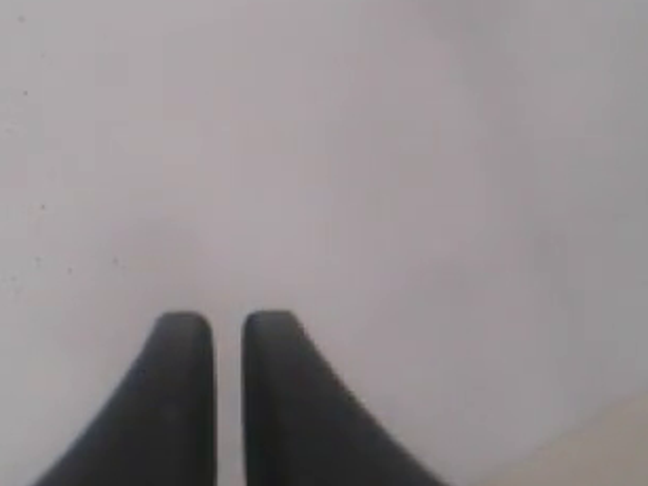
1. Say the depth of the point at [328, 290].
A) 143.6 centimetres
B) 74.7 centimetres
B) 74.7 centimetres
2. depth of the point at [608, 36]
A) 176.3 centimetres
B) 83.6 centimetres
B) 83.6 centimetres
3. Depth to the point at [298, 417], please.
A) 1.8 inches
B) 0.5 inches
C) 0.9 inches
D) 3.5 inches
D) 3.5 inches
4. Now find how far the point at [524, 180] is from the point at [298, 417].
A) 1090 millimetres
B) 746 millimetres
B) 746 millimetres
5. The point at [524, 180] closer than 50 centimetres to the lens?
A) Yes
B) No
B) No
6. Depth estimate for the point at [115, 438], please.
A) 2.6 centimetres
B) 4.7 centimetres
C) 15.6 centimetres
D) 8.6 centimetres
D) 8.6 centimetres
